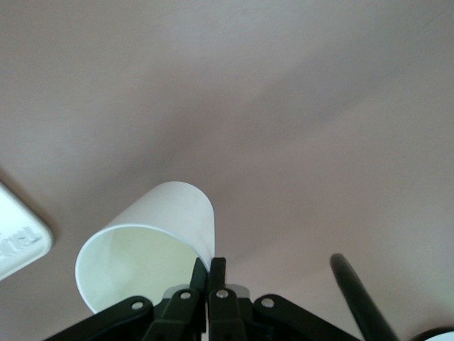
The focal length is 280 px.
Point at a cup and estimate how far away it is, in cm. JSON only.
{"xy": [144, 253], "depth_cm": 19.7}
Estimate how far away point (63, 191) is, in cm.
34.5
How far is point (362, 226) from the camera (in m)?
0.385
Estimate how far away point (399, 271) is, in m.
0.421
